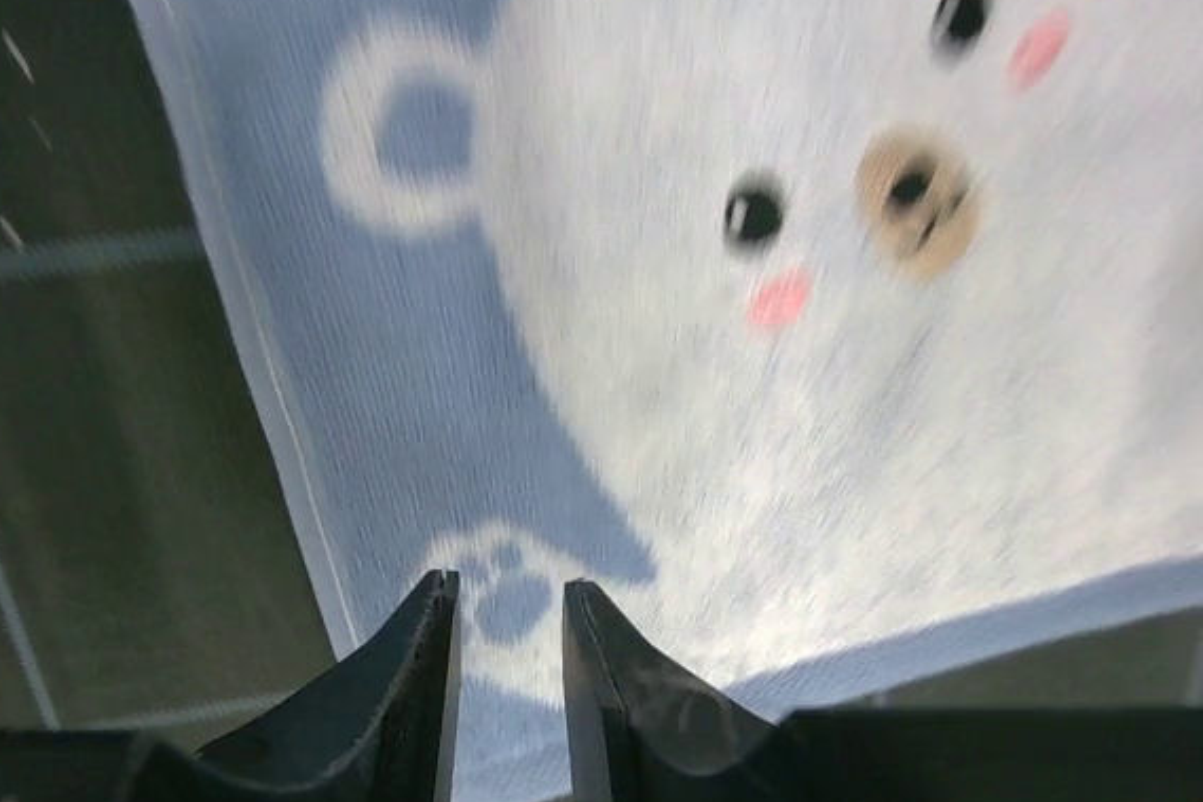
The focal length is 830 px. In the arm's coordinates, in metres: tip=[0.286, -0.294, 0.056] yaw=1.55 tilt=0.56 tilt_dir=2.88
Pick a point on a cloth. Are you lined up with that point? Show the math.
Cloth: at (760, 307)
Going straight down, the gripper lands at: (481, 511)
Offset right in the image ≈ 0.061 m
Offset up in the image ≈ 0.046 m
Image right, in the arm's axes = (cos(yaw), sin(yaw)) = (cos(1.55), sin(1.55)) = (0.021, 1.000)
Image up, in the arm's axes = (-sin(yaw), cos(yaw)) = (-1.000, 0.021)
Move = offset right × image right + offset up × image up = 0.061 × (0.021, 1.000) + 0.046 × (-1.000, 0.021) = (-0.045, 0.062) m
Target = tip + move = (0.286, -0.294) + (-0.045, 0.062) = (0.241, -0.232) m
Length of the move = √((-0.045)² + 0.062²) = 0.077 m
Lined up (within 0.02 m)? 0.077 ≥ 0.02, so no
